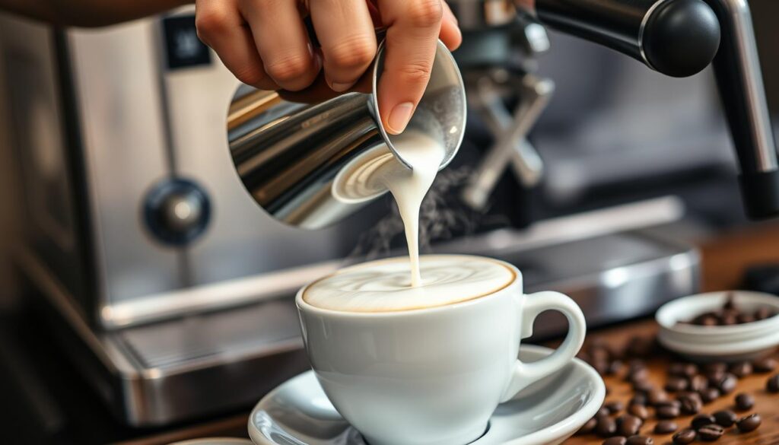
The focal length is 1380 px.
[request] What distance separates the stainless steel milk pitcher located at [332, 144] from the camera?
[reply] 58 centimetres.
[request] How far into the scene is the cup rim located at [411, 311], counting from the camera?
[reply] 56 centimetres.
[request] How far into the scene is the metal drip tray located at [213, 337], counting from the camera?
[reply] 73 centimetres.
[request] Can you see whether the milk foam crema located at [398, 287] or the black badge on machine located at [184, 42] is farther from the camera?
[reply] The black badge on machine.
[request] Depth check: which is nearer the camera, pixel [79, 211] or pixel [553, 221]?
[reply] Pixel [79, 211].
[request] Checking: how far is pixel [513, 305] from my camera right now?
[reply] 58 centimetres.
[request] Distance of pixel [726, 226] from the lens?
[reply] 98 centimetres.
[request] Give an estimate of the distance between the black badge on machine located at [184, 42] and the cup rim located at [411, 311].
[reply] 26 centimetres.
